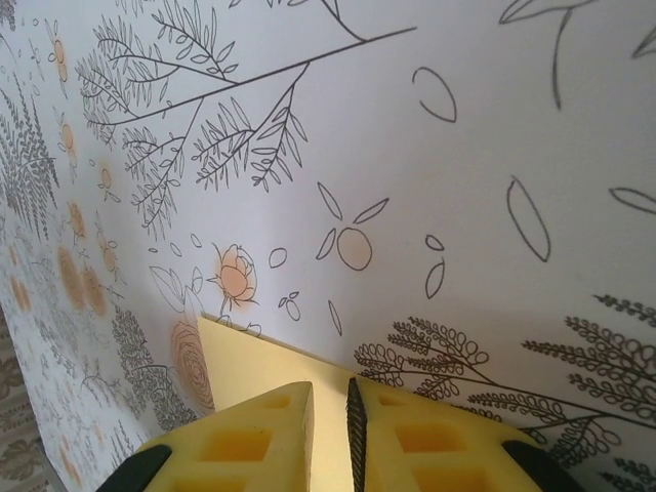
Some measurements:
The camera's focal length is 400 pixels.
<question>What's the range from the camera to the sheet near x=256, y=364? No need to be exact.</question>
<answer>I'd estimate 12 cm.</answer>
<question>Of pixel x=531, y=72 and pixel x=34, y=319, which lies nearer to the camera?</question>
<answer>Pixel x=531, y=72 is nearer the lens.</answer>
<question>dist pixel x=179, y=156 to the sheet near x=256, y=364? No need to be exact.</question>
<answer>Best guess: 7 cm.</answer>
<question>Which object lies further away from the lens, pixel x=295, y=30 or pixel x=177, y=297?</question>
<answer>Farther: pixel x=177, y=297</answer>
